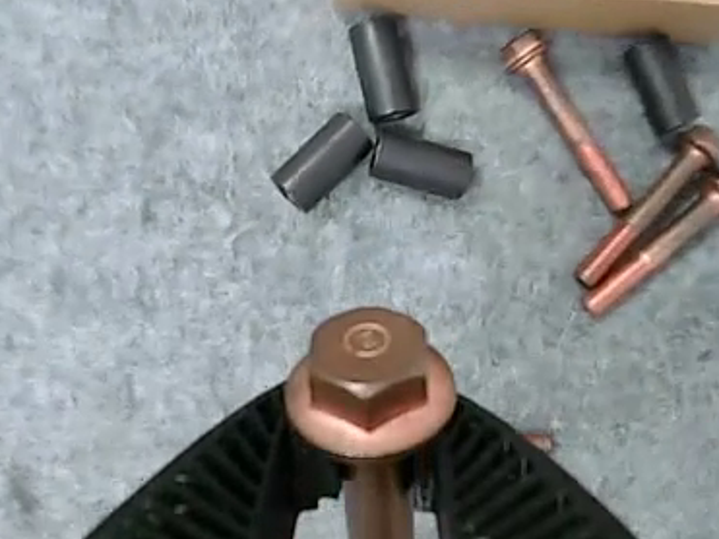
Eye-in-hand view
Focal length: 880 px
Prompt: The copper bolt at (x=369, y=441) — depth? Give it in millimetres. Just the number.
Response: 115

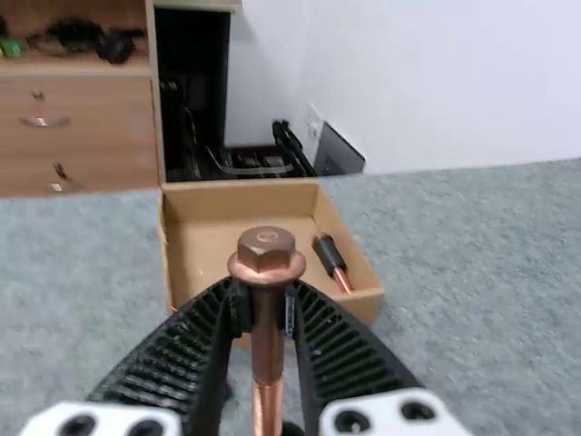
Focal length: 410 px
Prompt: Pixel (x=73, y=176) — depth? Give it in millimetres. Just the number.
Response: 1197

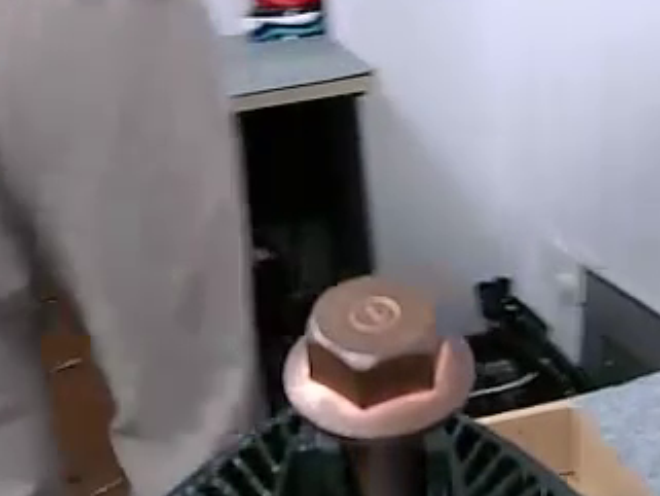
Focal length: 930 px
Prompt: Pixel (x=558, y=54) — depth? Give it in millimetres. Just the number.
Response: 1450

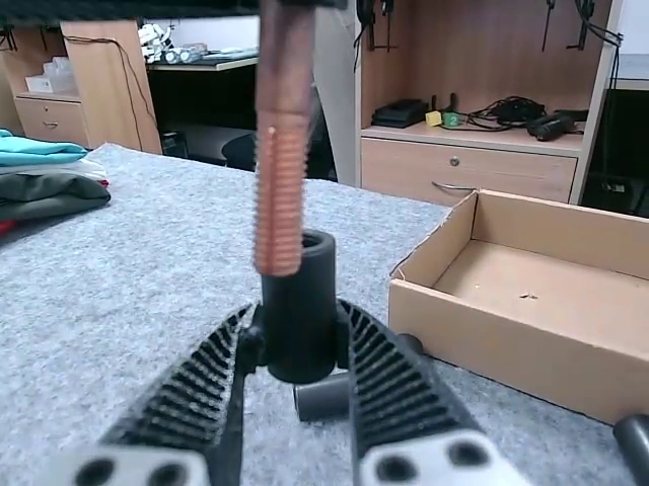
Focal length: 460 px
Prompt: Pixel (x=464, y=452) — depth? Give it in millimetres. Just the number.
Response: 81

